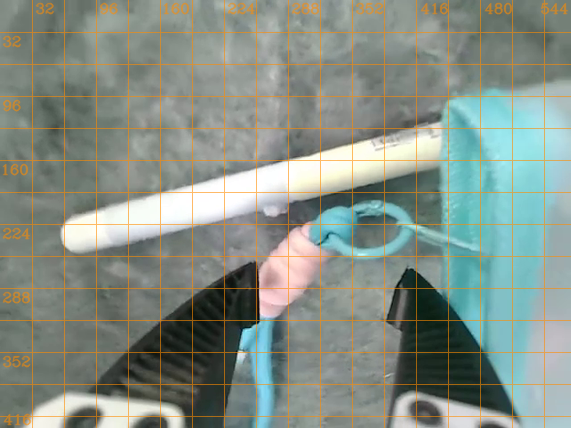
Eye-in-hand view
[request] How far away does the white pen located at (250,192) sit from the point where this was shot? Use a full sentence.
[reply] The range from the camera to the white pen located at (250,192) is 11.5 centimetres.
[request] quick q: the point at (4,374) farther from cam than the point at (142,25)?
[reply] yes
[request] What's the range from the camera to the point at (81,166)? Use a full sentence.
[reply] The point at (81,166) appears at a camera distance of 12.1 centimetres.
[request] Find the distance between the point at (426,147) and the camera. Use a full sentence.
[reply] The distance from the camera to the point at (426,147) is 10.8 centimetres.
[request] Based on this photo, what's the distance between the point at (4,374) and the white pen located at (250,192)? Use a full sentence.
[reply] From the point at (4,374) to the white pen located at (250,192) it is 13.3 centimetres.
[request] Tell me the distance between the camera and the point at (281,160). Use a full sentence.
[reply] The camera is separated from the point at (281,160) by 11.9 centimetres.
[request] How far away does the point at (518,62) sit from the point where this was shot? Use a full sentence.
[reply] The estimated depth of the point at (518,62) from the camera is 10.6 centimetres.
